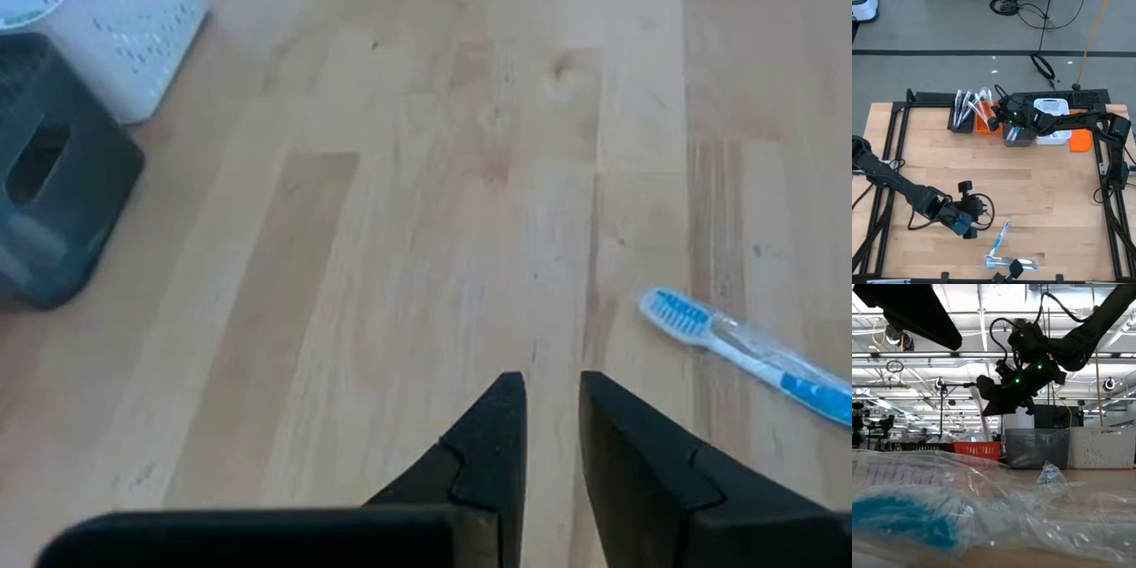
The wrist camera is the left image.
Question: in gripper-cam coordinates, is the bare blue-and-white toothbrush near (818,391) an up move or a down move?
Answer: down

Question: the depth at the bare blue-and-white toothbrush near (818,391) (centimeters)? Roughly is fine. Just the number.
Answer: 23

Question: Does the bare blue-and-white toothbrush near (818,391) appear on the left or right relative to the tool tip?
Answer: right

